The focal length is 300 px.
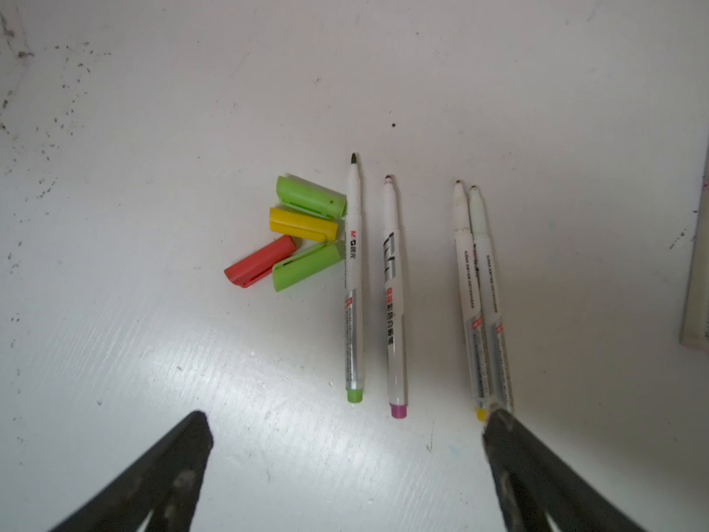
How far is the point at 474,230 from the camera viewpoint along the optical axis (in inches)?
7.05

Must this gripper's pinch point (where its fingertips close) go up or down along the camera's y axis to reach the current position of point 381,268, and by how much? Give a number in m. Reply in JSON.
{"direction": "up", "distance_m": 0.047}

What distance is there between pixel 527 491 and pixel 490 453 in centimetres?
1.7

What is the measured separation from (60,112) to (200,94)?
87 millimetres

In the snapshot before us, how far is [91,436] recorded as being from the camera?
0.566 ft

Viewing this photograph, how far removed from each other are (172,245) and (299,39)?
14.5cm

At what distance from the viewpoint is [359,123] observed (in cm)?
18.5

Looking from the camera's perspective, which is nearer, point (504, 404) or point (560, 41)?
point (504, 404)

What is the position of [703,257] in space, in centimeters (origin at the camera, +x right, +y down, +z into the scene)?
(21.2, -0.5, 18.5)

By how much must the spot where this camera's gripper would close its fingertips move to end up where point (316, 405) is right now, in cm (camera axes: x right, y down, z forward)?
(-2.0, 2.8, 8.1)

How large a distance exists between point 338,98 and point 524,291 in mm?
160

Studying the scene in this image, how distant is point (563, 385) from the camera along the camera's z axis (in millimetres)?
181

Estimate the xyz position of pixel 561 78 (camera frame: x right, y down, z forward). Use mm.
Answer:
(132, -113, 190)

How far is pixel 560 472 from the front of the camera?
0.071 m

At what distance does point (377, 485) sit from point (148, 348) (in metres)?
0.154

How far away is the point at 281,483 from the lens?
17.4 centimetres

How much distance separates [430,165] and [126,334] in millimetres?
207

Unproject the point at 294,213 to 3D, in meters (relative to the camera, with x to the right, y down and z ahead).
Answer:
(-0.035, -0.029, 0.173)

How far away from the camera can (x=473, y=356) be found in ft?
0.572

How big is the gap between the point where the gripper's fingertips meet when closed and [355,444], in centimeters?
9.5

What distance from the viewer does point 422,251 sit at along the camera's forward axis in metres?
0.182

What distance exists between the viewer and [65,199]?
178 millimetres

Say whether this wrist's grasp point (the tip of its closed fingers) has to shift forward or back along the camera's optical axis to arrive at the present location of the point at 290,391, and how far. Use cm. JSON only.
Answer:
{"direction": "forward", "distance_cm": 8.1}
